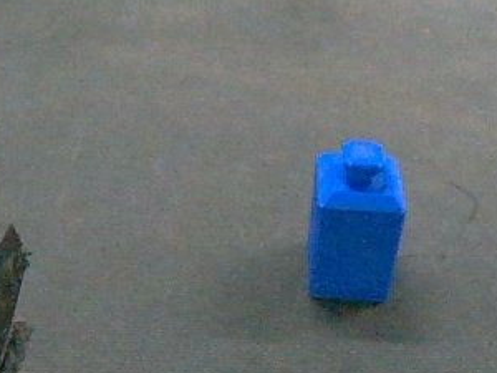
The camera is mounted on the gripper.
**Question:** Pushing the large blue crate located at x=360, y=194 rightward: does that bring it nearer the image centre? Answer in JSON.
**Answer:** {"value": "no"}

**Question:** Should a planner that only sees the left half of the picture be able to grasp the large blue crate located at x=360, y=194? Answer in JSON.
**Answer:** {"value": "no"}

